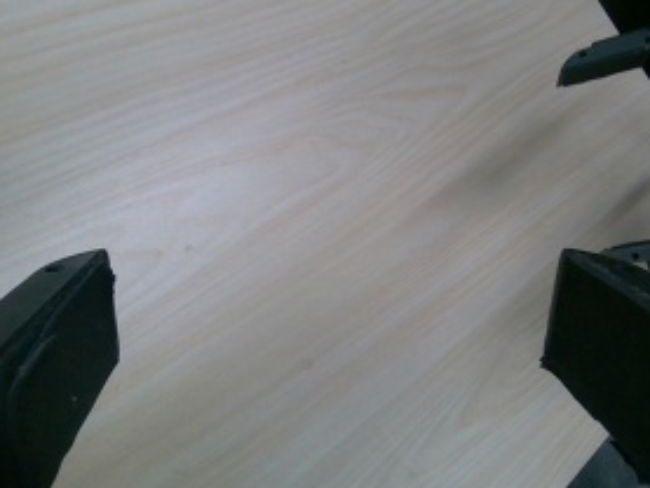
(1) Given pixel <343, 308> and pixel <536, 66>, return the one farther from the camera.
A: pixel <343, 308> B: pixel <536, 66>
Solution: B: pixel <536, 66>
(2) Given pixel <45, 97> and pixel <566, 228>, return the one farther from the camera.
A: pixel <566, 228> B: pixel <45, 97>
Solution: A: pixel <566, 228>
(3) Given pixel <566, 458> and pixel <261, 400>, return the one farther from the camera.
A: pixel <261, 400> B: pixel <566, 458>
Solution: B: pixel <566, 458>
(4) How far into the scene is pixel <294, 266>, counting from the camera?
A: 10.8in B: 16.2in
Solution: A: 10.8in
(5) Find the real distance, not the image one, between pixel <566, 458> and pixel <261, 400>.
A: 4.6in B: 7.6in C: 2.8in
Solution: B: 7.6in
